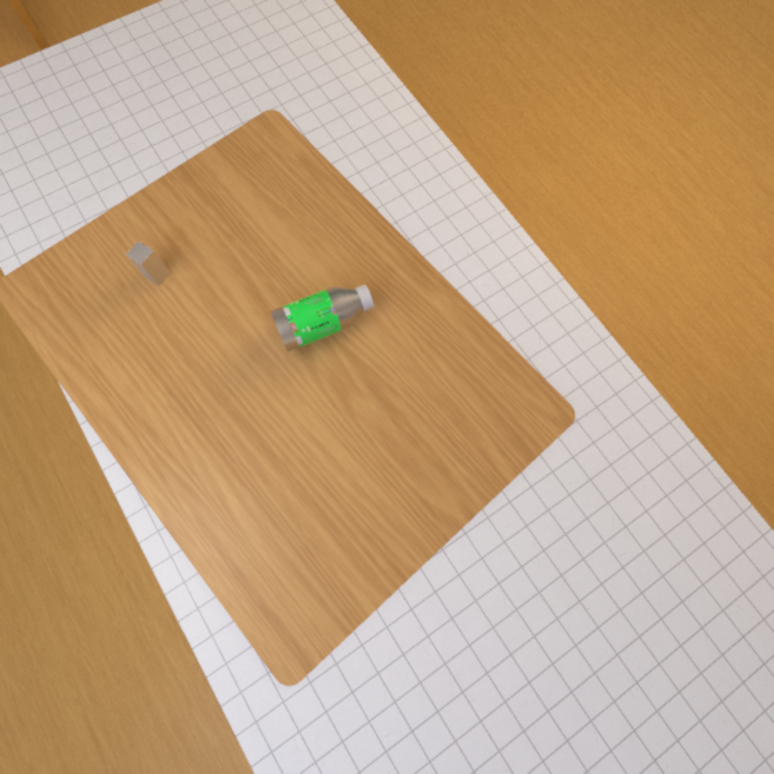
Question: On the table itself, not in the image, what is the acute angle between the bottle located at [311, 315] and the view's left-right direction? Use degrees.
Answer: ~24 deg

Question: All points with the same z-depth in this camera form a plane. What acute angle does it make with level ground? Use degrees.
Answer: ~17 deg

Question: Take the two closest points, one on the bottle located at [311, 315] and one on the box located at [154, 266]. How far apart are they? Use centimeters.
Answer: ~15.1 cm

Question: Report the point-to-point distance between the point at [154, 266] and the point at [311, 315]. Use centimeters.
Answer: ~20.7 cm

